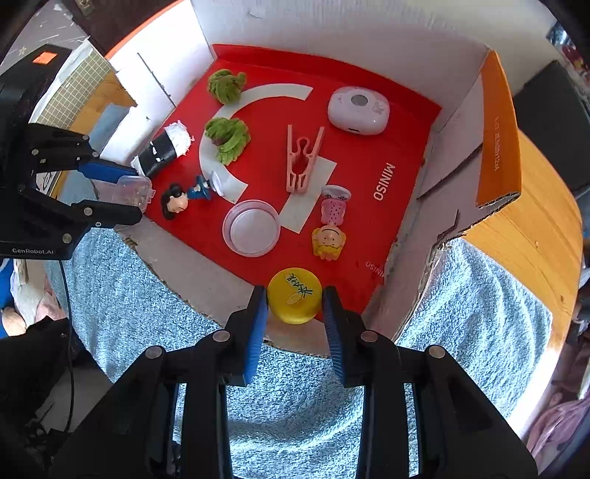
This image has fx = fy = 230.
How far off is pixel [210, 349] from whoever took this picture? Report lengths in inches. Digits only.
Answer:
2.7
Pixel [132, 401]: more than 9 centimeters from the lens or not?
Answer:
no
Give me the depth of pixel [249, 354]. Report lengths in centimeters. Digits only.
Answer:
7.2
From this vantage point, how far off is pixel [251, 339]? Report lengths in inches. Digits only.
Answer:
3.1
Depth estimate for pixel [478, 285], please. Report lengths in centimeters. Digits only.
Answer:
12.6
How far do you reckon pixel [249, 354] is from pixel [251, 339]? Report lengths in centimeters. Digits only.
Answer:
0.8
